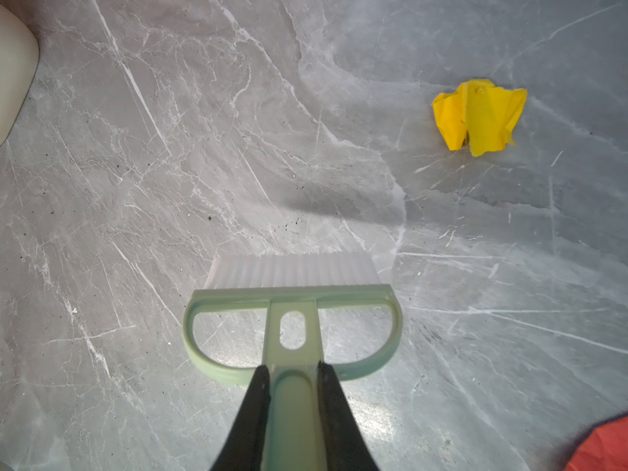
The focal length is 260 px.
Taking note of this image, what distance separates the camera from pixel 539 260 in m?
0.196

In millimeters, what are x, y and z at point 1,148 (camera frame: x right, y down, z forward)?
(-434, -113, 329)

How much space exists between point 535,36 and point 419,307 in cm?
20.4

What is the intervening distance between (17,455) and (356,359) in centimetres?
42.9

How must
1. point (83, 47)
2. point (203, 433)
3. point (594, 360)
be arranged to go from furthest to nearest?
point (83, 47) → point (203, 433) → point (594, 360)

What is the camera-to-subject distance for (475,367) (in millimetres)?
202

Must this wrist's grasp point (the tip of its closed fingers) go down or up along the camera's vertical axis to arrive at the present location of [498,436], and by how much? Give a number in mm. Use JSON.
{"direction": "down", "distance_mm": 82}

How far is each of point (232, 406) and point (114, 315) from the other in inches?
6.33

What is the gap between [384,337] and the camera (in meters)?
0.215

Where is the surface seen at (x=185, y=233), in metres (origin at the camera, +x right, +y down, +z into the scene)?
(-0.131, -0.002, 0.259)

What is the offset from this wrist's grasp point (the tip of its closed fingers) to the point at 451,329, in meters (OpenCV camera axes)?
(0.109, 0.017, 0.110)

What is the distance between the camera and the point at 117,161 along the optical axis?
28.2 centimetres

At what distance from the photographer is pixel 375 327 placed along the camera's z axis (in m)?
0.217

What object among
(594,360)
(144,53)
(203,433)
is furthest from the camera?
(144,53)

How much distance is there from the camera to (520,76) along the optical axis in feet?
0.664

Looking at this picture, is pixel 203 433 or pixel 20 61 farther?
pixel 20 61

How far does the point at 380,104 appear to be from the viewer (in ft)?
0.731

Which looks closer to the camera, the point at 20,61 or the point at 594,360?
the point at 594,360

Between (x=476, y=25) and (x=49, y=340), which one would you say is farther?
(x=49, y=340)

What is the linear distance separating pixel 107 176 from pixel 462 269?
14.43 inches

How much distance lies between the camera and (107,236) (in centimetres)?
28.1

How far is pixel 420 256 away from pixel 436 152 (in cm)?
7.6

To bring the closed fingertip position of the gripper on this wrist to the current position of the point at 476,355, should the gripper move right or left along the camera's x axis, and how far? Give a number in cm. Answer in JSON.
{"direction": "right", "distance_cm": 12.4}

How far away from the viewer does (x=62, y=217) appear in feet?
0.977

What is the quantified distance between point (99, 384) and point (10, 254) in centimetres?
21.4

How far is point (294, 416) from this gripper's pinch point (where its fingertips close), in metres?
0.024

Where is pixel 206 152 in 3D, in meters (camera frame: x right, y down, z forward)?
(-0.110, -0.079, 0.257)
